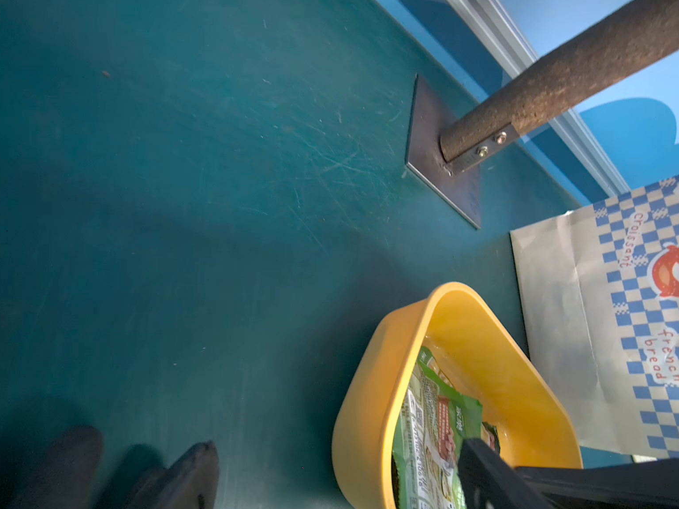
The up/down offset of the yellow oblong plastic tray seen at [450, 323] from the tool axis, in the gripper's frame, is 62 mm down.
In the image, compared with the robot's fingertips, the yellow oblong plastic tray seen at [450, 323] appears higher.
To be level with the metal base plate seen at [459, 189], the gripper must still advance 295 mm.
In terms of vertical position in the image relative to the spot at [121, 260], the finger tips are further down.
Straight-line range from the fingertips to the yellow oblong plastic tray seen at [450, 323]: 183 mm.
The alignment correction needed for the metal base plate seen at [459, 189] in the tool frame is 141 mm to the right and 11 mm up.
